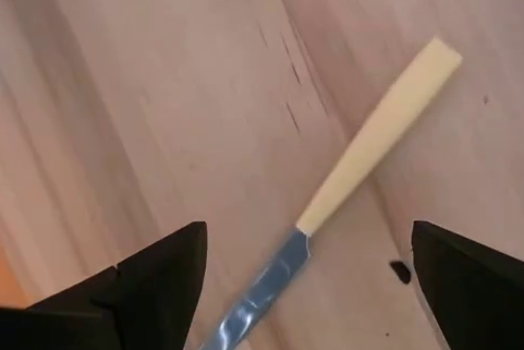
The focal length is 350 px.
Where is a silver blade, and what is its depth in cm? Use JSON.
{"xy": [290, 258], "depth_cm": 18.4}
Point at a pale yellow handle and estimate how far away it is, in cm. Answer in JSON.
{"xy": [411, 93], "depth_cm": 16.7}
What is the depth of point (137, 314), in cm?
6.5
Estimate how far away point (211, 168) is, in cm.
19.0
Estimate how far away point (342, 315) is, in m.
0.186
